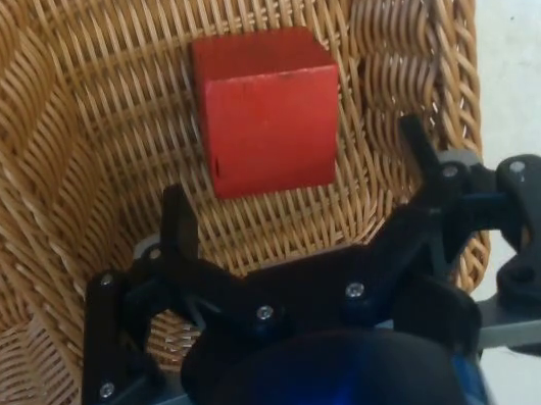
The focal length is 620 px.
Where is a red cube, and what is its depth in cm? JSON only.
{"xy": [265, 83], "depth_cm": 23.3}
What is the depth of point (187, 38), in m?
0.271
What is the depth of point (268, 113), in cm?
24.0
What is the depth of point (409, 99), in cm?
26.8
